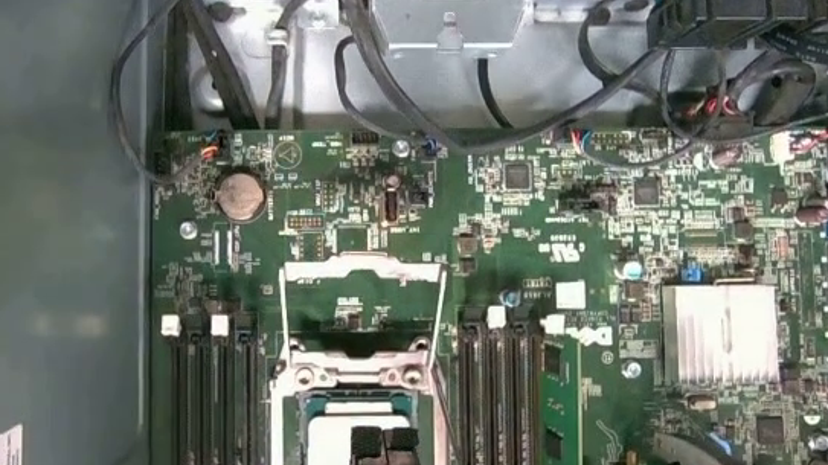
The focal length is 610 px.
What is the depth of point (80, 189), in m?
0.201
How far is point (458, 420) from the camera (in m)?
0.263
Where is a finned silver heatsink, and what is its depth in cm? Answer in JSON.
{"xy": [718, 328], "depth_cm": 25.7}
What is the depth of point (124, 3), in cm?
24.2
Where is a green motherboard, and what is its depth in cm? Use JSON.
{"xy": [409, 323], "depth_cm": 26.6}
